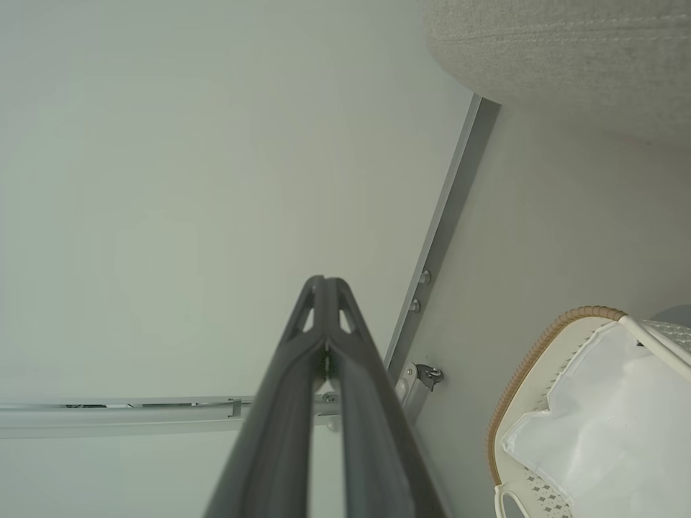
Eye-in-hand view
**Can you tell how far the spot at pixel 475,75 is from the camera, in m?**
Estimated at 0.332 metres.

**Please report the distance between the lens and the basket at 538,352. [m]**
The basket at 538,352 sits about 0.430 metres away.

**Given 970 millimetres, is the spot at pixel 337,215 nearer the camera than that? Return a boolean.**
True

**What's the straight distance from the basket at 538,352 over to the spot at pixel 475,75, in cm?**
Roughly 31.3 centimetres in a straight line.

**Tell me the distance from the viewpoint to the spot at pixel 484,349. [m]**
Its depth is about 0.730 metres.

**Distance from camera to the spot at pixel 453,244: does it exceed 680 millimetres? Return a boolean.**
True

